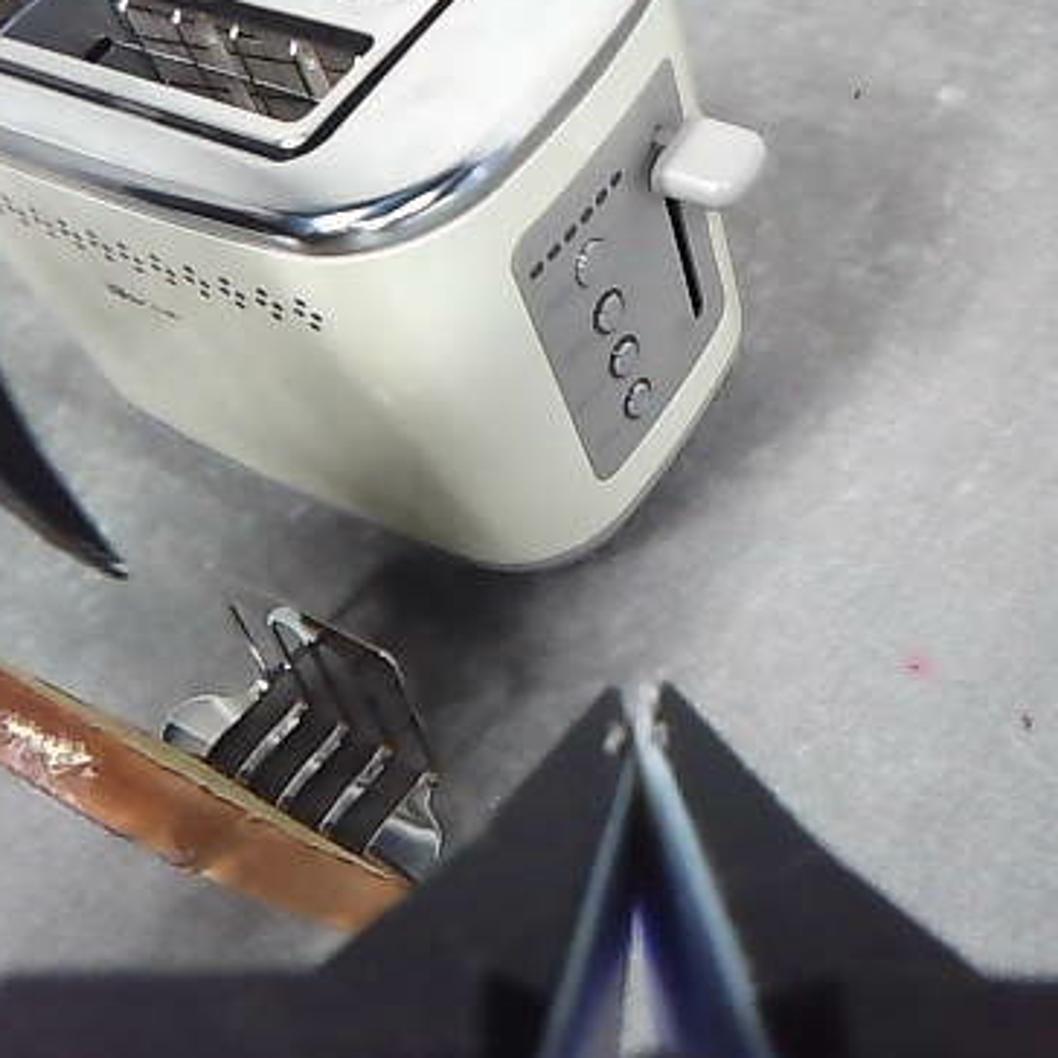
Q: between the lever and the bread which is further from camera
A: the lever
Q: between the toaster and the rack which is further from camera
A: the rack
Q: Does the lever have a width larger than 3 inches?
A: no
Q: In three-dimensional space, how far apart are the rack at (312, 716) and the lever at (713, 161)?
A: roughly 8.8 inches
